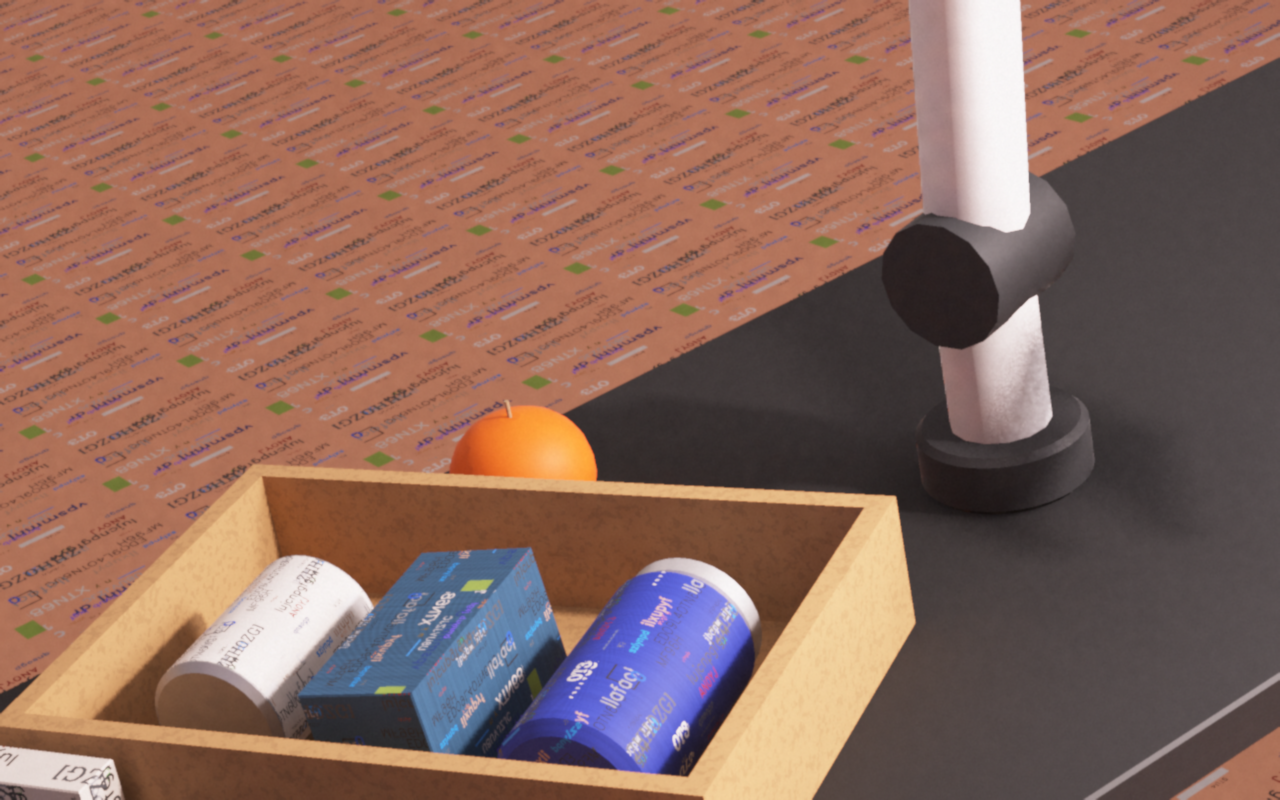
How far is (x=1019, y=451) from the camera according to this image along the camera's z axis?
1556mm

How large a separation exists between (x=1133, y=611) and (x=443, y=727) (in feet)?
1.177

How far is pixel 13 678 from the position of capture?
2.985 meters

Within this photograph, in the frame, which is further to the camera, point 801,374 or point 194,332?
point 194,332

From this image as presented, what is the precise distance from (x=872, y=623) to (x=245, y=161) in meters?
2.931

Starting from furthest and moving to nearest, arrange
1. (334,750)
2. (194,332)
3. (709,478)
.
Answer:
1. (194,332)
2. (709,478)
3. (334,750)

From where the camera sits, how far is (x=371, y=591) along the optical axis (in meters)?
1.607

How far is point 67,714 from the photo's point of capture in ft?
4.737

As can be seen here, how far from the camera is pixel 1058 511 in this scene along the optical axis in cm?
156.1

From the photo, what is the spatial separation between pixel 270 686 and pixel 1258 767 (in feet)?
4.184

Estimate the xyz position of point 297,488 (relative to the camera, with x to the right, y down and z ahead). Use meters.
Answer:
(-0.189, 0.049, 1.592)

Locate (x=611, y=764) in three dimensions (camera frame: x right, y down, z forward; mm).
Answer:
(-13, 164, 1301)

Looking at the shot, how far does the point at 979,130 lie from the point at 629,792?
0.420 m

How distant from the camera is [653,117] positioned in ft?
13.469

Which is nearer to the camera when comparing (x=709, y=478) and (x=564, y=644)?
(x=564, y=644)

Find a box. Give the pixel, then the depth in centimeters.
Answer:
(442, 658), 136.2 centimeters

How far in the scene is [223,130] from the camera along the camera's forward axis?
4.376m

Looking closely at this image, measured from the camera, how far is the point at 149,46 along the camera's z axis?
4.812m
